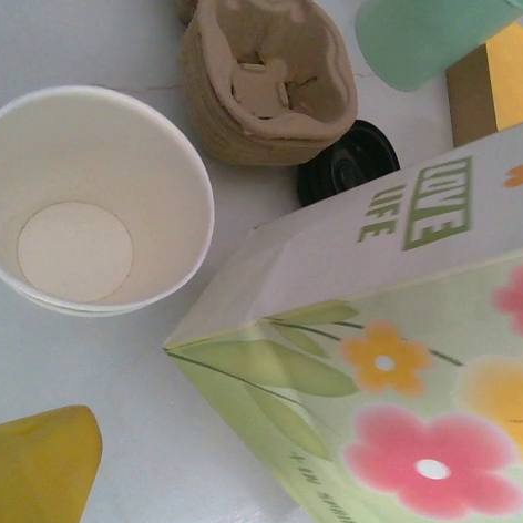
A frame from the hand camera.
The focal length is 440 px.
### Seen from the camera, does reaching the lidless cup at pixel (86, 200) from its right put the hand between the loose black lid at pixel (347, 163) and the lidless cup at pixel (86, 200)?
yes

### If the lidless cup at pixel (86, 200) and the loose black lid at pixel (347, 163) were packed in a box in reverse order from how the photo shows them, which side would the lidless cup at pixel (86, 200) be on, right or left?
right

